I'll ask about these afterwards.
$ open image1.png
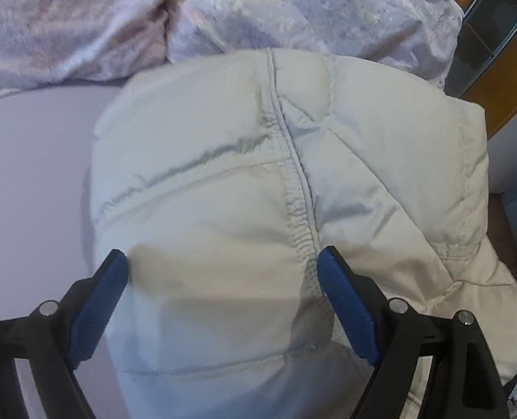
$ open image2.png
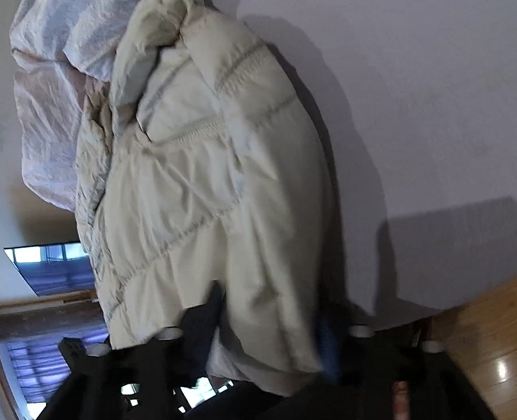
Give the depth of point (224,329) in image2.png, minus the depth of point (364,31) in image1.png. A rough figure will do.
-20cm

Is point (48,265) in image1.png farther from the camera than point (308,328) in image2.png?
Yep

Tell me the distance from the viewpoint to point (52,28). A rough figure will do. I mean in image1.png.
19cm

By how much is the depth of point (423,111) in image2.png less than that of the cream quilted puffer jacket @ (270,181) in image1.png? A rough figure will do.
6cm

